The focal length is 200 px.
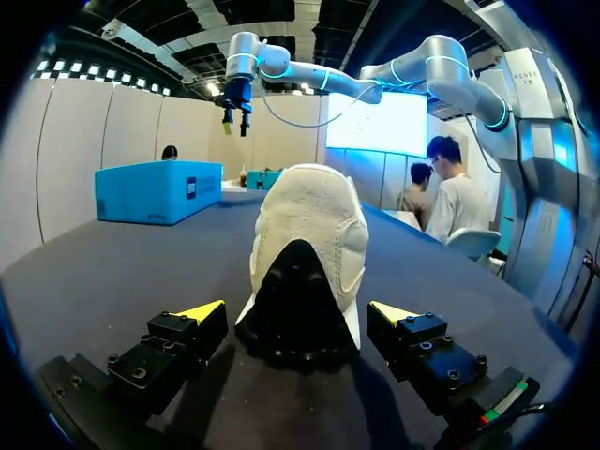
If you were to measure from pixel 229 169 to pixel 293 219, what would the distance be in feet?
8.799

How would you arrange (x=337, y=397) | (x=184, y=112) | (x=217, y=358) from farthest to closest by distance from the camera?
(x=184, y=112), (x=217, y=358), (x=337, y=397)

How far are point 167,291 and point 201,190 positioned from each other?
41.3cm

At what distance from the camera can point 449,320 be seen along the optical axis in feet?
0.473

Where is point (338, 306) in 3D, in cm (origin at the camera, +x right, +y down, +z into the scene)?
(2.3, 4.3, 10.4)

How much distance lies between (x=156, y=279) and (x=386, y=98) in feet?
6.893

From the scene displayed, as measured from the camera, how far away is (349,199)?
9.9cm

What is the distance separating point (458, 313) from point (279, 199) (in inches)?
8.77

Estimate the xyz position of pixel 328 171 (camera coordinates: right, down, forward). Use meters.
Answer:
(0.015, -0.030, 0.098)

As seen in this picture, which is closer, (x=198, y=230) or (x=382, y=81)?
(x=198, y=230)

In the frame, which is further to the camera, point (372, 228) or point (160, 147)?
point (160, 147)

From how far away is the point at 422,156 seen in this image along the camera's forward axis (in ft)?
4.689

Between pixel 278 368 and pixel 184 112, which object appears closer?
pixel 278 368

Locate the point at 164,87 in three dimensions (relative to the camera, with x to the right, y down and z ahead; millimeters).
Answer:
(-3679, -3901, 3435)

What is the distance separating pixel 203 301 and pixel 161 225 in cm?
30.3

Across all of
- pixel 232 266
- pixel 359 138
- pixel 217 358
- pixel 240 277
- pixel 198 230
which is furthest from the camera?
pixel 359 138

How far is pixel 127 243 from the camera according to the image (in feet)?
0.833

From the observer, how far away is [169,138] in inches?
75.24

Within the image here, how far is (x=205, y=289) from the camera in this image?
183mm

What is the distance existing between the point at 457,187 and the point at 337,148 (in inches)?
56.81

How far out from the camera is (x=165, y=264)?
0.703ft

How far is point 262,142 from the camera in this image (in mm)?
2310

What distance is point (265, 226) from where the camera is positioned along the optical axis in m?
0.107
